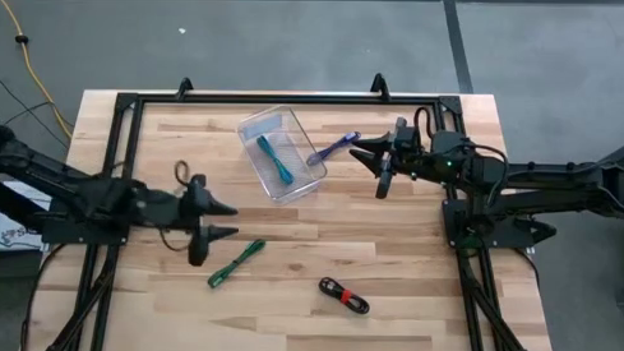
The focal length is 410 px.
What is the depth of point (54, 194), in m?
0.831
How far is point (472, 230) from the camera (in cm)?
94.5
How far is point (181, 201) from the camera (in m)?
0.786
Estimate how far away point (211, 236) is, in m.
0.781
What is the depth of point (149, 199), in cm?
69.2
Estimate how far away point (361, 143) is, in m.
0.863
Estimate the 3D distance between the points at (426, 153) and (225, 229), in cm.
43.1
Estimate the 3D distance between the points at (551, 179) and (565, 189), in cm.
3.8
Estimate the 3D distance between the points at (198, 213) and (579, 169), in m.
0.695
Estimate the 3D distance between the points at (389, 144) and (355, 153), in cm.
7.4
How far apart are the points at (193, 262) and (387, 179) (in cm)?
40.0
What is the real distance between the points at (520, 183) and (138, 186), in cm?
71.0
